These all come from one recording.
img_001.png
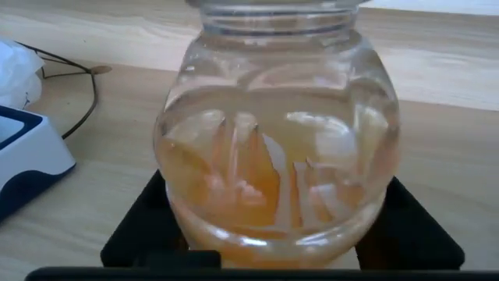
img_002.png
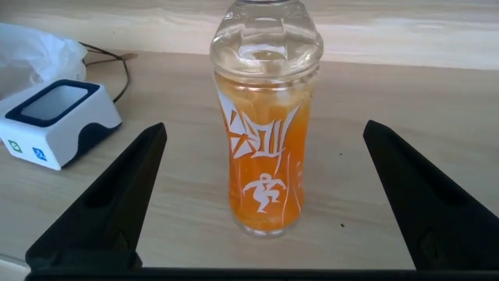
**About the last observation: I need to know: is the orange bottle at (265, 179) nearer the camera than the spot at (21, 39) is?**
yes

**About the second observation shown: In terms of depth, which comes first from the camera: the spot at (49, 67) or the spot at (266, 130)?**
The nearer one is the spot at (266, 130).

